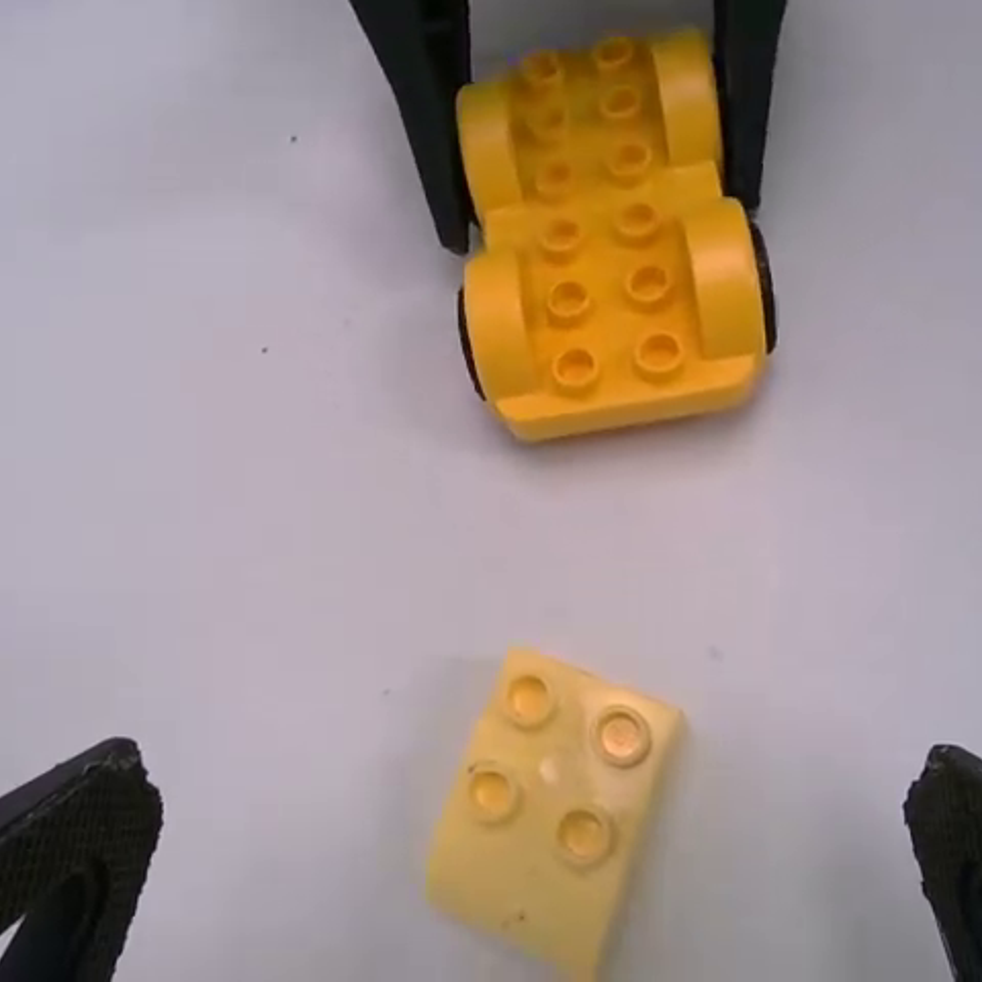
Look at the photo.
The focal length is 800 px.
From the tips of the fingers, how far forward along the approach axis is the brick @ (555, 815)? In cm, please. Approx. 2.3 cm.
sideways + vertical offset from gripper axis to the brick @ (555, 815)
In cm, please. 0.4 cm to the right, then 3.0 cm down.
